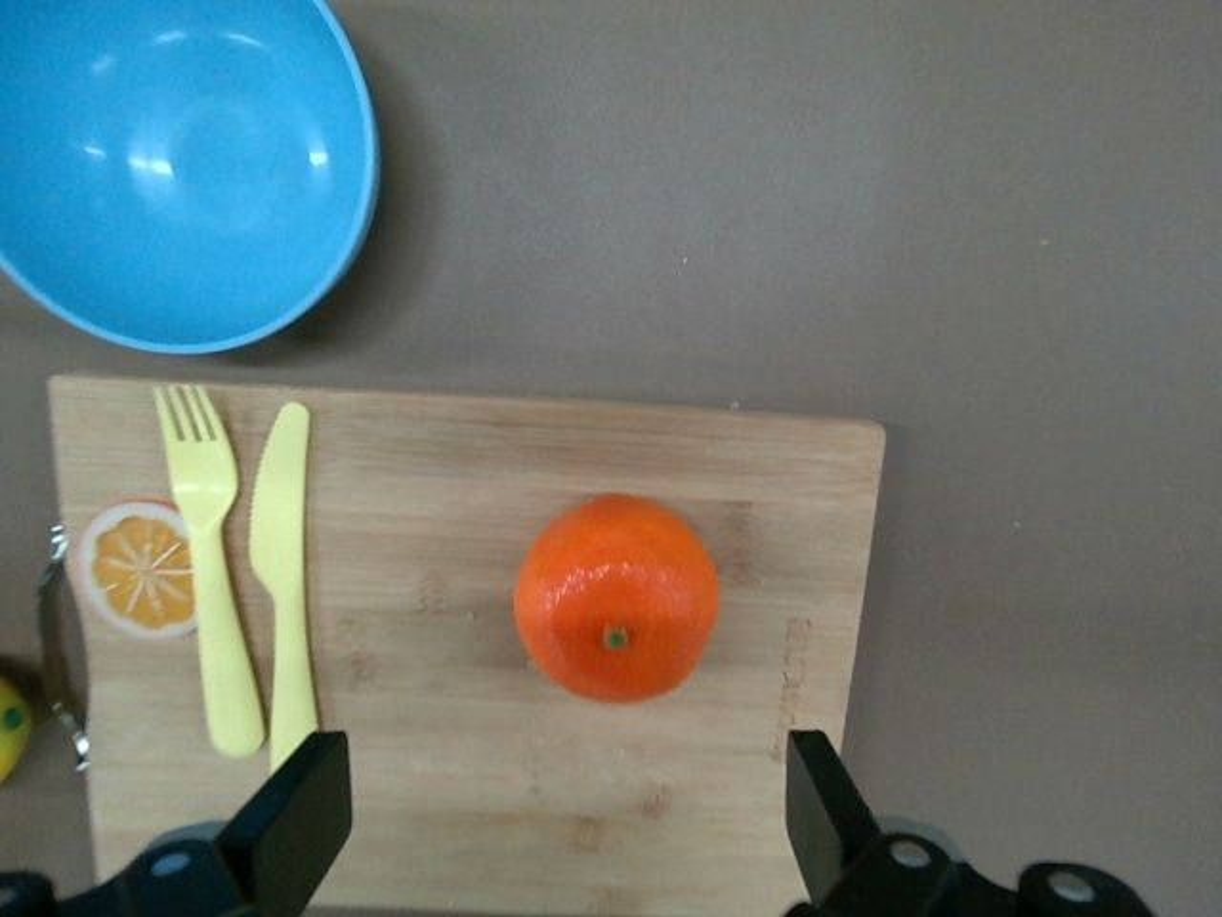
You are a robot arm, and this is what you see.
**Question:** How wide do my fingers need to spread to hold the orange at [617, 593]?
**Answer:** Around 2.8 inches

